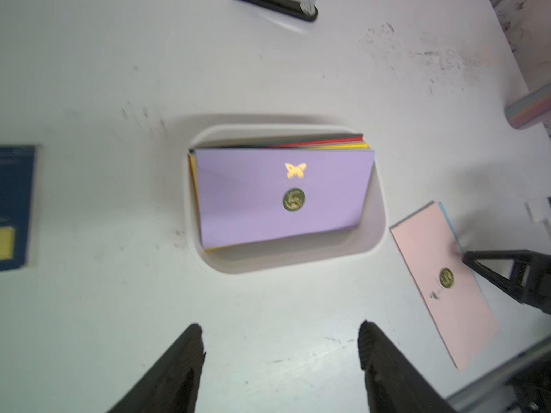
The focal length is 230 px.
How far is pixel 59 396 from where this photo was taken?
0.245 m

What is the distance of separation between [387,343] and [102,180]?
0.335 m

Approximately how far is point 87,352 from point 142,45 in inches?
14.48

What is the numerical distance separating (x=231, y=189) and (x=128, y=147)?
0.157 m

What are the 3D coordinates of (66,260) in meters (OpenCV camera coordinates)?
(-0.229, 0.056, 0.269)

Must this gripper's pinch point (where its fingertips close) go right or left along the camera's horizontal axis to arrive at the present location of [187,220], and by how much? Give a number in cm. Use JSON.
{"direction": "left", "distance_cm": 9.3}

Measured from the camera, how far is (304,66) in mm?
392

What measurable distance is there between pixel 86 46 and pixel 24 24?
7.0 centimetres

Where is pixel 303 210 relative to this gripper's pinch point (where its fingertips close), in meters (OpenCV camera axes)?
(0.032, -0.045, 0.200)

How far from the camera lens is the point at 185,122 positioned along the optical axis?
1.078 feet

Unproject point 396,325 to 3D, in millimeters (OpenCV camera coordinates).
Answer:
(179, 164, 334)

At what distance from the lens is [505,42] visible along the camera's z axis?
1.803 ft

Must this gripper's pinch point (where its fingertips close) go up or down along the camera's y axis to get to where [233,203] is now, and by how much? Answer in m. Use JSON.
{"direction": "up", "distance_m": 0.053}

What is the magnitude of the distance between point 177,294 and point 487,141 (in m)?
0.626

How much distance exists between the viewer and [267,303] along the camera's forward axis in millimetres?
303

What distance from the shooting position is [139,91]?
0.324 m

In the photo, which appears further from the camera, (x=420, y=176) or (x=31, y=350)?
(x=420, y=176)

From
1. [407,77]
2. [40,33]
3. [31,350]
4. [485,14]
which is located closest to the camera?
[31,350]

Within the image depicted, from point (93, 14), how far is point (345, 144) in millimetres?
385

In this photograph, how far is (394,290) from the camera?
34.5 cm

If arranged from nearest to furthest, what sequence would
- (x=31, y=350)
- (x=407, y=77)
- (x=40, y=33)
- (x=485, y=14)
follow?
(x=31, y=350) < (x=40, y=33) < (x=407, y=77) < (x=485, y=14)

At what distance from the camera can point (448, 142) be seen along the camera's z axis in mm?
430

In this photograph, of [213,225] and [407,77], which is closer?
[213,225]

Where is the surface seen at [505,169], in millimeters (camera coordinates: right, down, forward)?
(475, -71, 453)

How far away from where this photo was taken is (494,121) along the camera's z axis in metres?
0.477

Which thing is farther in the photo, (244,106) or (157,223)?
(244,106)

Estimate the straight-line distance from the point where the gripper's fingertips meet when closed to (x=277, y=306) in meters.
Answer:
0.221
